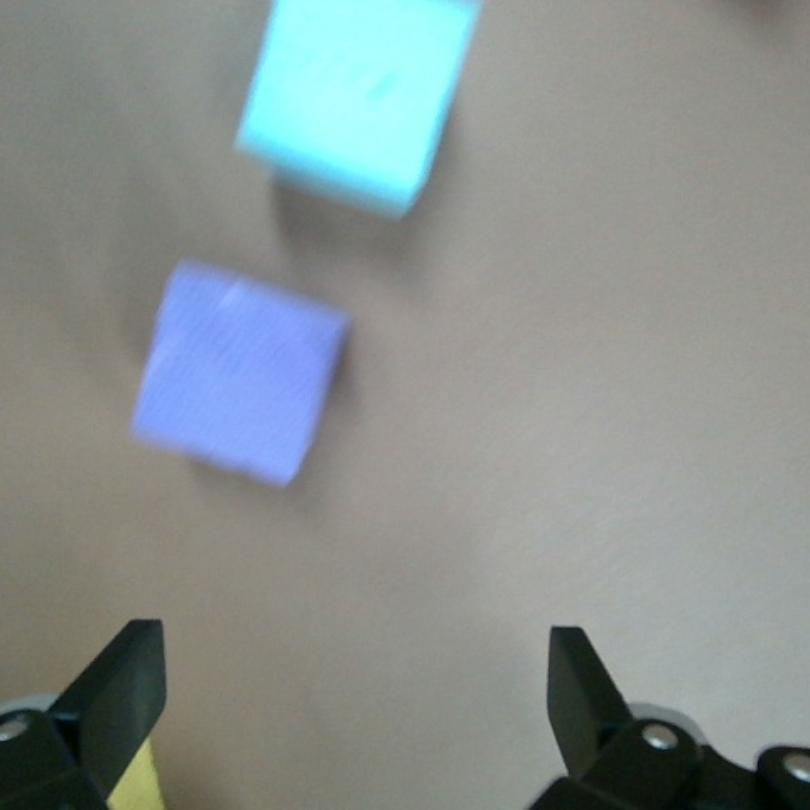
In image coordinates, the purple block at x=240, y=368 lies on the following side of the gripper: left.
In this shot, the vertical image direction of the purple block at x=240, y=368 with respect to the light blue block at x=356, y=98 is down.
